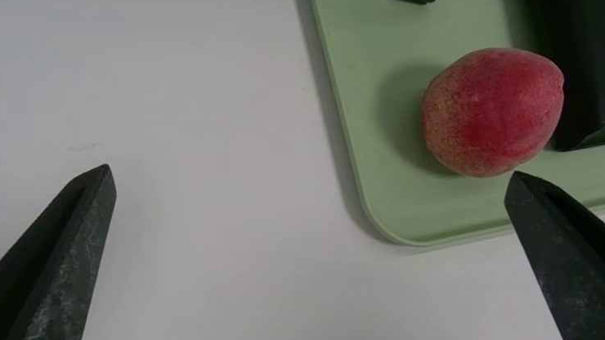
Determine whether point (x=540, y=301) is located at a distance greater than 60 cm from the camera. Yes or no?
no
